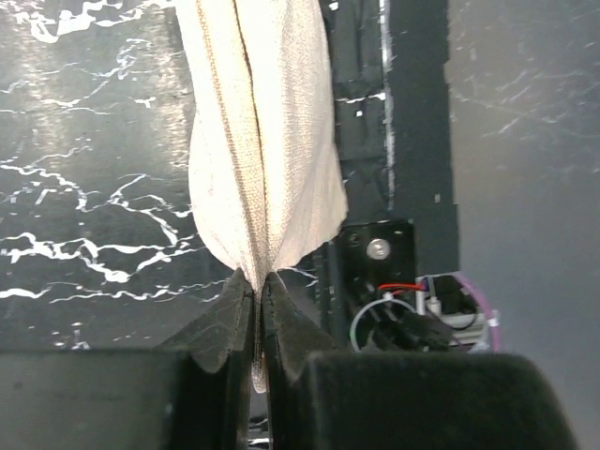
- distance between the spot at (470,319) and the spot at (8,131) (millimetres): 458
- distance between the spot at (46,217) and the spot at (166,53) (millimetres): 179
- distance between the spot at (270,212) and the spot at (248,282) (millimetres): 24
